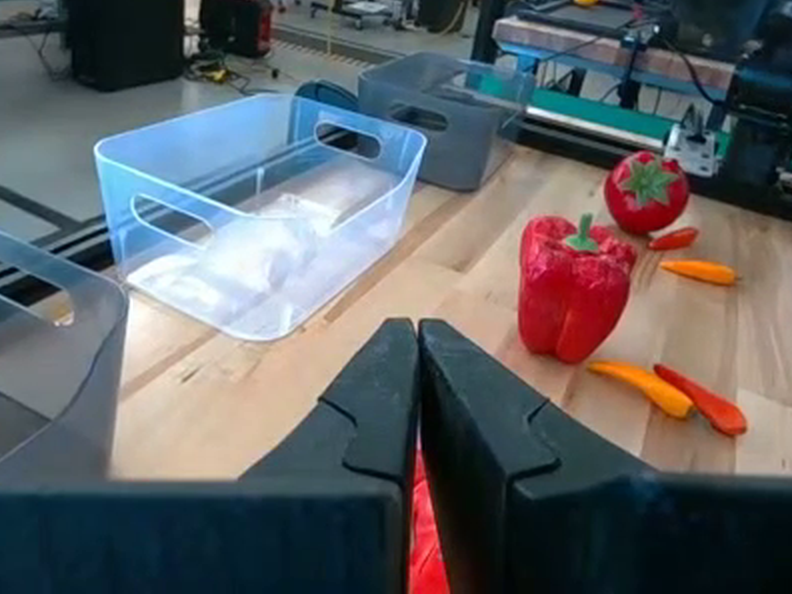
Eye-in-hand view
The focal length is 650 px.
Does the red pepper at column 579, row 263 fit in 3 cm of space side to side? No.
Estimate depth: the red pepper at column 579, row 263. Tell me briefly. The camera is 34.8 cm from the red pepper at column 579, row 263.
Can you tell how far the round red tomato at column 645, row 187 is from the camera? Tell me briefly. Looks like 52.8 cm.
